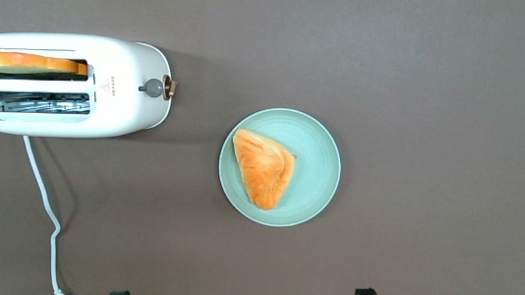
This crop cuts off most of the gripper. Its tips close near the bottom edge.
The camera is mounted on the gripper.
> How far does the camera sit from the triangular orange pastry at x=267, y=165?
0.593 metres
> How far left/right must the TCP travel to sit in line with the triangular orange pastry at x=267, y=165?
right 0.003 metres
